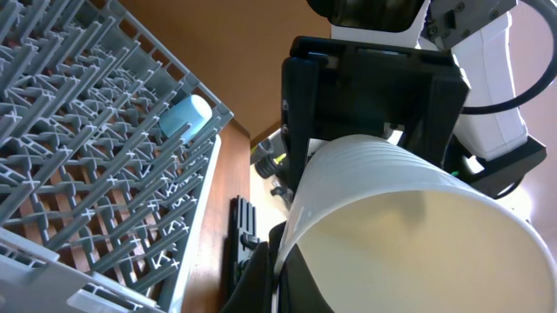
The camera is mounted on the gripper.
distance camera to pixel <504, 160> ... 13.3 inches
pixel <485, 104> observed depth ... 11.7 inches
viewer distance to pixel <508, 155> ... 13.3 inches
